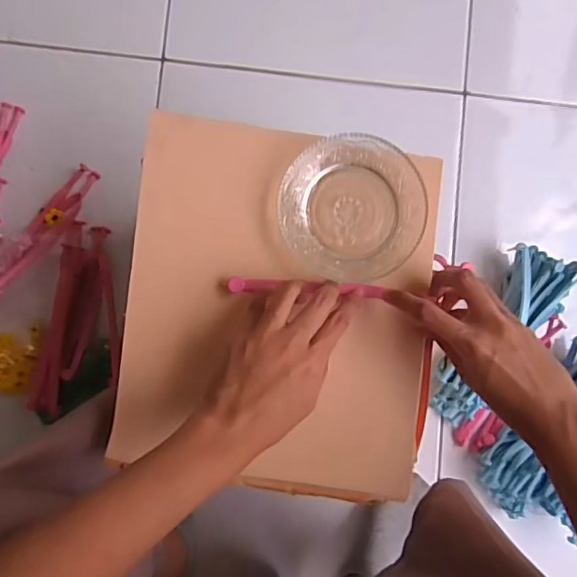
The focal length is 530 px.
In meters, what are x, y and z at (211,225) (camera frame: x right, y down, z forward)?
(-0.062, -0.050, 0.427)

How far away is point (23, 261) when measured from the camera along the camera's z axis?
0.61 meters

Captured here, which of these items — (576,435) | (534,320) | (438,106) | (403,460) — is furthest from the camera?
(438,106)

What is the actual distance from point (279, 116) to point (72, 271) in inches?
13.19

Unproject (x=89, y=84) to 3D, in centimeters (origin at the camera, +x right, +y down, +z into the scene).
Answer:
(-25.2, -25.8, 67.0)

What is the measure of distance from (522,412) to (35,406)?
1.633 feet

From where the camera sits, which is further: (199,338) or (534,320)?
(534,320)

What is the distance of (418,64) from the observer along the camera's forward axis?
2.270 ft

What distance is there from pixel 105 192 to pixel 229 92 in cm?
20.8

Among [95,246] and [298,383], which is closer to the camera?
[298,383]

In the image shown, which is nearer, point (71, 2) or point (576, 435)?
point (576, 435)

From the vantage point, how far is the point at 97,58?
2.205 feet

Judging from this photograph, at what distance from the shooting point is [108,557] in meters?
0.27

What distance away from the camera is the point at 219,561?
0.65 meters

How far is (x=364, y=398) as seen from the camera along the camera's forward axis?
0.43 metres

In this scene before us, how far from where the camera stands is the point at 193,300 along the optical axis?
419mm

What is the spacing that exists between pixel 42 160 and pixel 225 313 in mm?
383

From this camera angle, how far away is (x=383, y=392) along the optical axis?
423mm

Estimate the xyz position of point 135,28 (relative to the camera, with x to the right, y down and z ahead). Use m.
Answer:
(-0.194, -0.330, 0.672)

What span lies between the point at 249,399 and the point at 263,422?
0.02 metres

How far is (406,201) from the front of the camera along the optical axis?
42.1cm

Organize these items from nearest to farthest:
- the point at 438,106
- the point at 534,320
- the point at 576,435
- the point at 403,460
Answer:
1. the point at 576,435
2. the point at 403,460
3. the point at 534,320
4. the point at 438,106

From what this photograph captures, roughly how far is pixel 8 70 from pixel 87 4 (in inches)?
5.10
